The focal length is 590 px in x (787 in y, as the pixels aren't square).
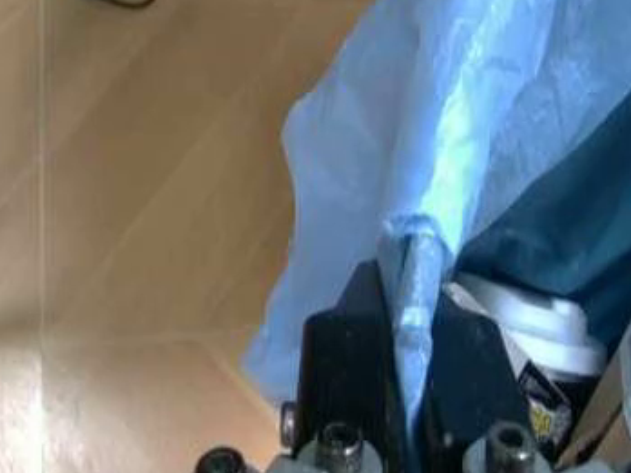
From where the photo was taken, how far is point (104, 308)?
794mm

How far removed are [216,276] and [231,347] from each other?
0.078 meters

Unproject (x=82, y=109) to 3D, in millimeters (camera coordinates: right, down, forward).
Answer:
(-325, -131, 852)

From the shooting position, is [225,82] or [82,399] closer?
[82,399]

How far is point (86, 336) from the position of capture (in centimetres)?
78.2

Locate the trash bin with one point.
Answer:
(528, 80)

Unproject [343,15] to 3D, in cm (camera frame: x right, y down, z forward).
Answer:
(4.8, -26.5, 97.2)

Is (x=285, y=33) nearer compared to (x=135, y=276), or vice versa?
(x=135, y=276)

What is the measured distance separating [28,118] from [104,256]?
0.179m

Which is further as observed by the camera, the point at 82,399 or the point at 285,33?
the point at 285,33

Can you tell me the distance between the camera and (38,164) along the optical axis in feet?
2.696

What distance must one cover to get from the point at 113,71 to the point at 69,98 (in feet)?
0.219

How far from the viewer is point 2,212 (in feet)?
2.615

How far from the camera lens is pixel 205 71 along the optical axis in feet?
2.962

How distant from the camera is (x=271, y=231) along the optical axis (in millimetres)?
866

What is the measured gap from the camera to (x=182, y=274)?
826mm

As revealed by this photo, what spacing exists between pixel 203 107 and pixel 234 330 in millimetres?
254

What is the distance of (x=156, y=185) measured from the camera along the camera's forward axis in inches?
33.38
